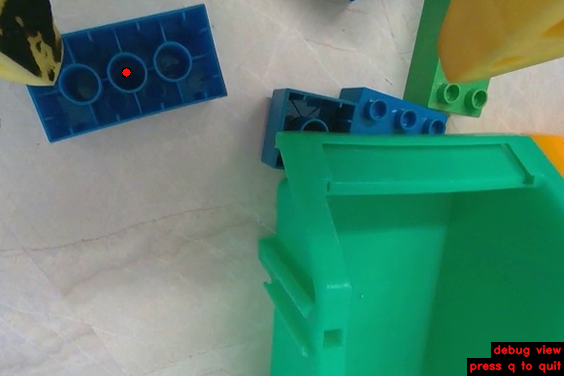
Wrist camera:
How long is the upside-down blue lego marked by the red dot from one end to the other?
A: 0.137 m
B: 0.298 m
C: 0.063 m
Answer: C
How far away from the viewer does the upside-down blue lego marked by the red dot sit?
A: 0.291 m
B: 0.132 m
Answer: B
